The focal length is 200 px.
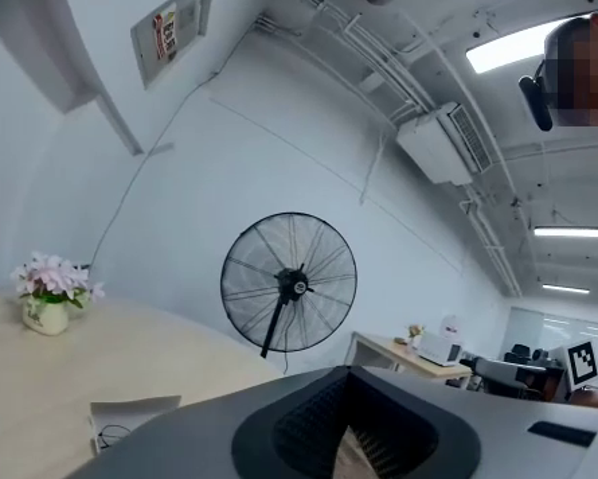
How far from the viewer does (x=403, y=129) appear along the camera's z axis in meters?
2.01

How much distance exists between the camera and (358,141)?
2086 millimetres

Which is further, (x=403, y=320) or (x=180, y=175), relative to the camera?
(x=403, y=320)

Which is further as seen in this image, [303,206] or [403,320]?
[403,320]

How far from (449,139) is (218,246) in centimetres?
242.4

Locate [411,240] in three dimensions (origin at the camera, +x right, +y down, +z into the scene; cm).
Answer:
(146.4, -2.1, 238.3)

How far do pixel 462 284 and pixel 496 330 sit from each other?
11.028ft

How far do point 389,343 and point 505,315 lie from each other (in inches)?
229.71

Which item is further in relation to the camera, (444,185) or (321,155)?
(444,185)

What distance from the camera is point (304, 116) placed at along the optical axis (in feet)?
6.10

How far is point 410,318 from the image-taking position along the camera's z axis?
233.4 centimetres

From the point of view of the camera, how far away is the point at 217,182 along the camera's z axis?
1582 mm

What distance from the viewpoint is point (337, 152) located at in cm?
199.7

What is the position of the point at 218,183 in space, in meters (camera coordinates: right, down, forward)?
(-0.630, -0.435, 1.585)

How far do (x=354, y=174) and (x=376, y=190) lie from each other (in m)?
0.34

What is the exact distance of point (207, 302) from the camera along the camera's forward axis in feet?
4.94

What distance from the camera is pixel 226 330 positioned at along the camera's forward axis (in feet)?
5.03

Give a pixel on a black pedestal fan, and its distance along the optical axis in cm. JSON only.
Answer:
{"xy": [289, 283], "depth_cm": 112.2}
